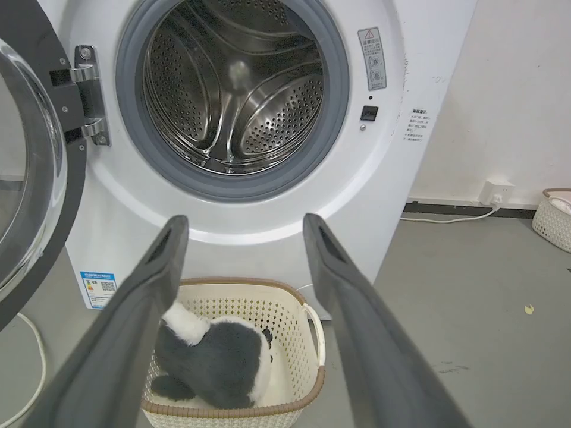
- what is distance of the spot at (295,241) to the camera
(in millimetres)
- 537 millimetres
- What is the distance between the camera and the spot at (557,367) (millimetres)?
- 683 millimetres
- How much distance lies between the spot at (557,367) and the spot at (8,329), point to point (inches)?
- 48.1 inches
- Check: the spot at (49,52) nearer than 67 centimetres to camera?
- yep
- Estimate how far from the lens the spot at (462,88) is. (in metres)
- 0.958 metres
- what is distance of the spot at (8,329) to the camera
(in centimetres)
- 55.2 centimetres
